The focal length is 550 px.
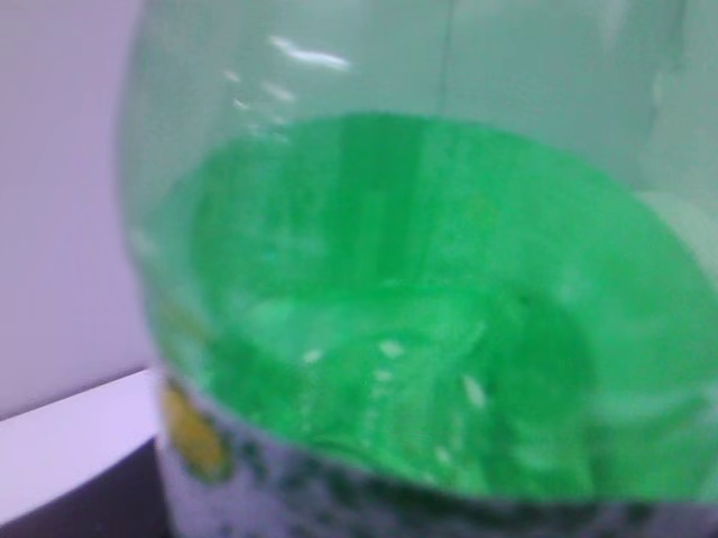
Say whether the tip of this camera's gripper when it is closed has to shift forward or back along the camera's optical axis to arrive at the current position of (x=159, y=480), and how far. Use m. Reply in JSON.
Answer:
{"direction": "back", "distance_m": 0.047}

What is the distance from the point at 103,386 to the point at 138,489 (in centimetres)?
30.1

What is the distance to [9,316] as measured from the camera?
0.32 metres

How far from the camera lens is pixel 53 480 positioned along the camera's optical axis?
274 mm

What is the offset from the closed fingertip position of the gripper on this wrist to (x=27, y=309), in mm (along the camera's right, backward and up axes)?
(-197, -203, 0)

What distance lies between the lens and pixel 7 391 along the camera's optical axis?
32.4 centimetres

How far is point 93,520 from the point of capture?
6.3 cm

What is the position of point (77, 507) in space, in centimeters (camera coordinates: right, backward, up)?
(-3.4, -6.6, -3.0)

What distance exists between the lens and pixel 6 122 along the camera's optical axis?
0.28m

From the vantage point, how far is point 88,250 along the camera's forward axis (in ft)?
1.09

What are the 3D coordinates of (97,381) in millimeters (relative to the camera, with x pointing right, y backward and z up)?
(-170, -355, -82)

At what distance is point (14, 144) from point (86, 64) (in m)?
0.06

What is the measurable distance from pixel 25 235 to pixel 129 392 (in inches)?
4.22

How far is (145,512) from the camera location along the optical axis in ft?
0.21

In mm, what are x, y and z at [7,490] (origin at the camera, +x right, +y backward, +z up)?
(-168, -262, -112)

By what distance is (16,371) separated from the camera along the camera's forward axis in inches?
12.85

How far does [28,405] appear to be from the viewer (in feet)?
1.08

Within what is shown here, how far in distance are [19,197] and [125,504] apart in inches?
11.15

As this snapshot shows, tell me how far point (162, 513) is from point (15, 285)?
0.30 m

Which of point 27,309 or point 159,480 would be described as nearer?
point 159,480

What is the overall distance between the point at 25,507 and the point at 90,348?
113mm
